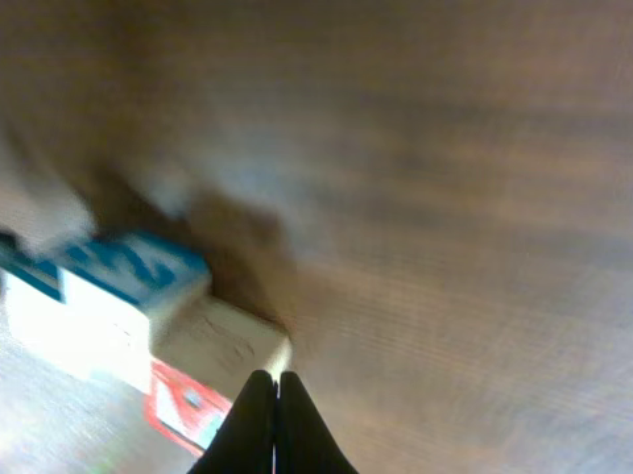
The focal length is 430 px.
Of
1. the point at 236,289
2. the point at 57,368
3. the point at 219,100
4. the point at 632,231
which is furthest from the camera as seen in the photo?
the point at 57,368

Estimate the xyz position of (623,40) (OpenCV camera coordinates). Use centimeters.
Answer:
(4.9, -3.1, 7.3)

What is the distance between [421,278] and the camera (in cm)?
10.3

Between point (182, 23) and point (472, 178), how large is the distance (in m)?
0.077

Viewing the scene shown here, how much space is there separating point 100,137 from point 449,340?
0.379 ft

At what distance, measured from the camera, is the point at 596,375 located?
0.095 meters

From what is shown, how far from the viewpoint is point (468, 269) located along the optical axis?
97 millimetres

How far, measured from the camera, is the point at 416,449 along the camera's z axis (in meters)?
0.124

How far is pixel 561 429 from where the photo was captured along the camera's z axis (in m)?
0.103

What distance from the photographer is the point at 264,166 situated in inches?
4.25

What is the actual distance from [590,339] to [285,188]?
0.073 meters

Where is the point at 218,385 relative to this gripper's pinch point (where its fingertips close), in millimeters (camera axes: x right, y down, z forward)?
(-15, 3, 12)

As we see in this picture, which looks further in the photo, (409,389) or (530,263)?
(409,389)

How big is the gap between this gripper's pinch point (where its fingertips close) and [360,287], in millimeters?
34

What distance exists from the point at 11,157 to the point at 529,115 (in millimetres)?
169

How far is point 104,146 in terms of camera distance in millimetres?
128

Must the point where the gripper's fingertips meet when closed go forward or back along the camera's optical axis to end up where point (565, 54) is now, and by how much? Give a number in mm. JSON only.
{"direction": "back", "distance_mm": 18}

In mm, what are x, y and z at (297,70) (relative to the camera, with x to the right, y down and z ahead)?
(-4, -37, 95)

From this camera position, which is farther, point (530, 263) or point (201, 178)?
point (201, 178)

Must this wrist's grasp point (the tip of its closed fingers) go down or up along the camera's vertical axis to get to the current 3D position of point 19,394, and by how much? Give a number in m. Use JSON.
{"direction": "down", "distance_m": 0.058}

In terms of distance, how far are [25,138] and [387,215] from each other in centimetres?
13.1

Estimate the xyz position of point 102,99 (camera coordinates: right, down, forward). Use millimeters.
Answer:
(-64, -41, 122)

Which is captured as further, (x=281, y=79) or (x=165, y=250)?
(x=165, y=250)

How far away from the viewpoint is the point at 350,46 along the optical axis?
0.293 feet

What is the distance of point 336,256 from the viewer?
11.0 cm

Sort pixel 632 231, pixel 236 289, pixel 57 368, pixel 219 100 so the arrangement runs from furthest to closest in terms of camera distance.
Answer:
pixel 57 368 → pixel 236 289 → pixel 219 100 → pixel 632 231

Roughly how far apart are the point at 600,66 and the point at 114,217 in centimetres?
13.4
